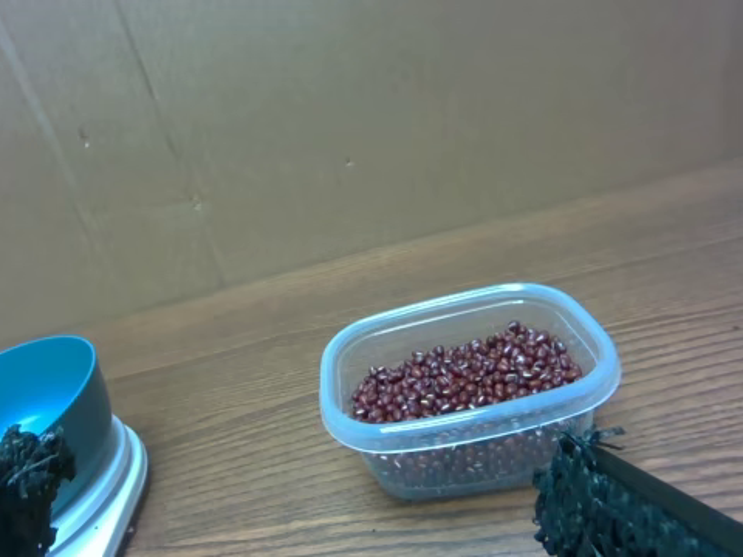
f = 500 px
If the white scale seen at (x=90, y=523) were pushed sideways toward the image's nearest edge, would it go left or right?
Left.
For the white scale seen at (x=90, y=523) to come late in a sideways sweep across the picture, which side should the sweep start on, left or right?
Right.
